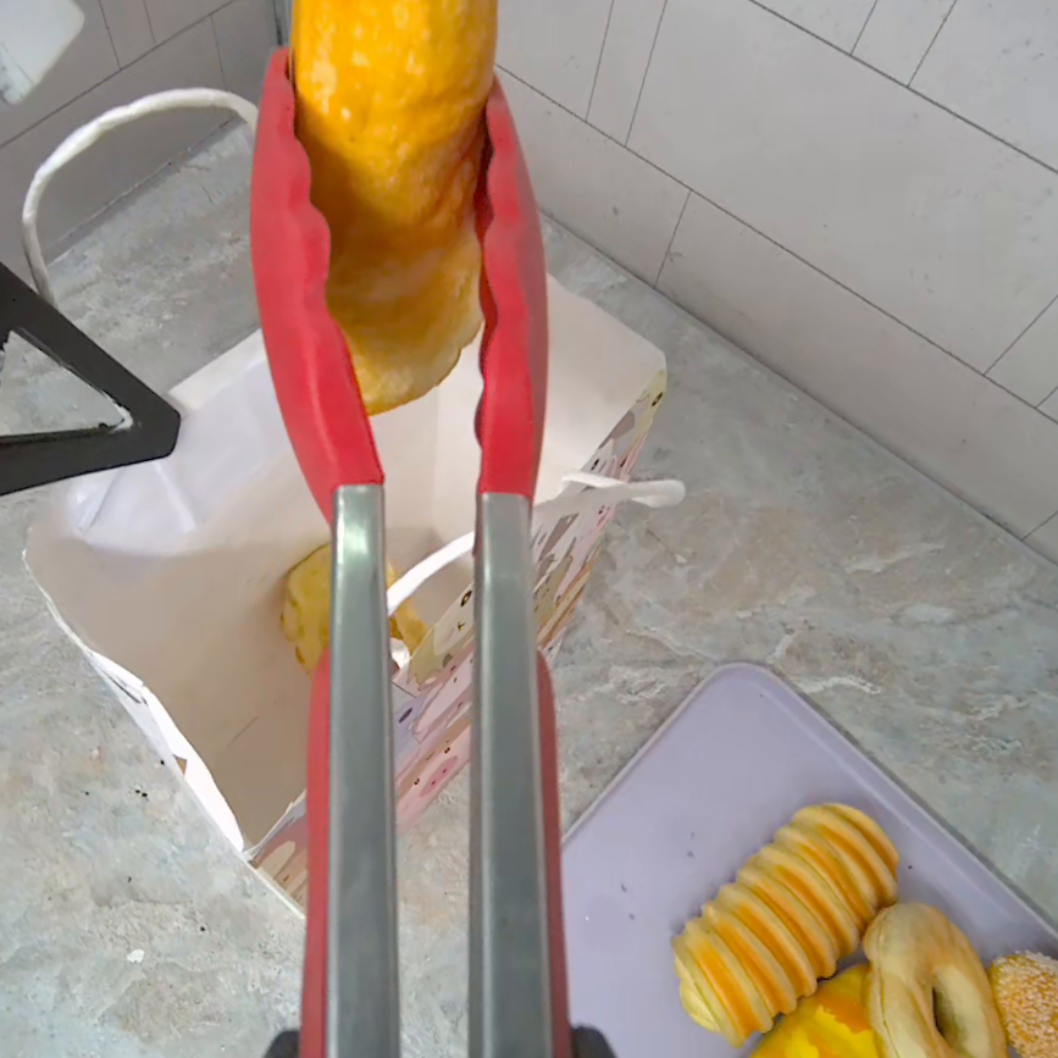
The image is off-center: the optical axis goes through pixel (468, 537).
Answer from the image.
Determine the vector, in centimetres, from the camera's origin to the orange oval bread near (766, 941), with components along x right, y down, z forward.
(17.7, 16.4, 43.7)
